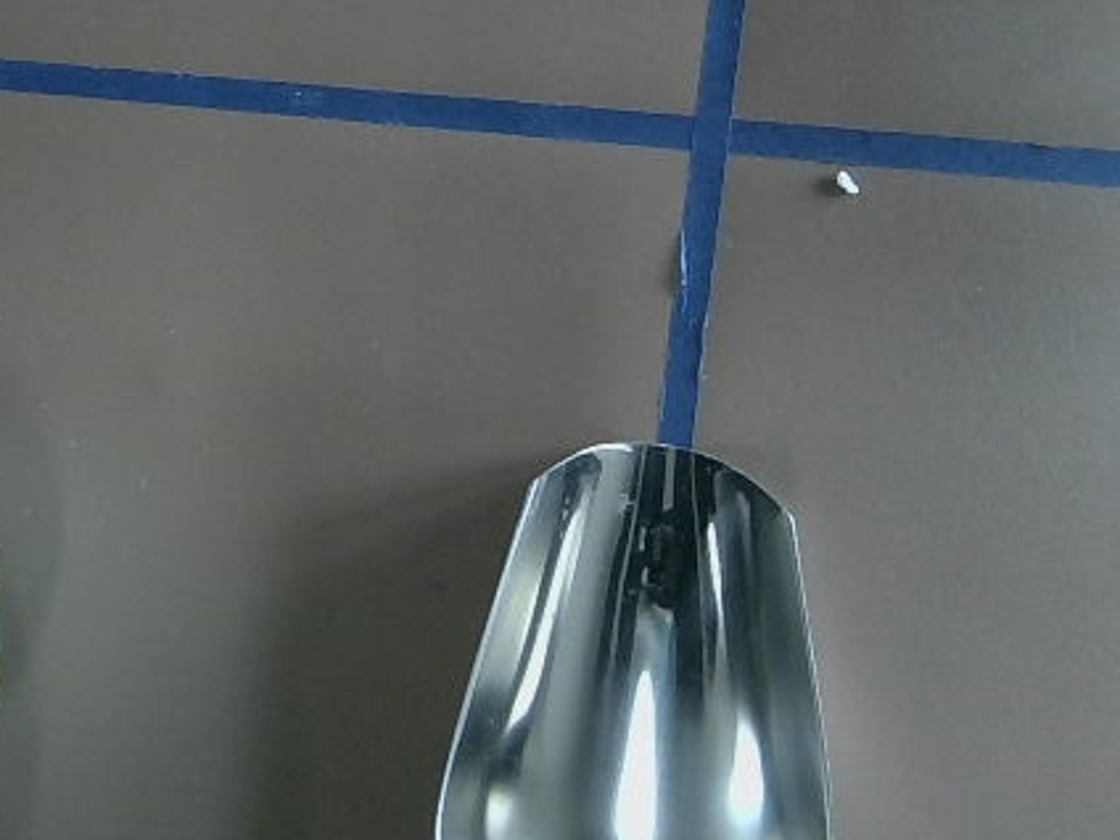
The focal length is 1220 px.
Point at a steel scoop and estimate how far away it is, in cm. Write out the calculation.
Location: (635, 780)
Opposite edges: (468, 694), (814, 694)
Apparent size = 814 − 468 = 346 px
True size ≈ 8.8 cm
Distance = focal length × true size ÷ apparent size = 1220 × 8.8 ÷ 346 = 31.0 cm
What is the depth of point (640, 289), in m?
0.346
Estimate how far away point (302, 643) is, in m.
0.358
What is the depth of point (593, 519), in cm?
32.7
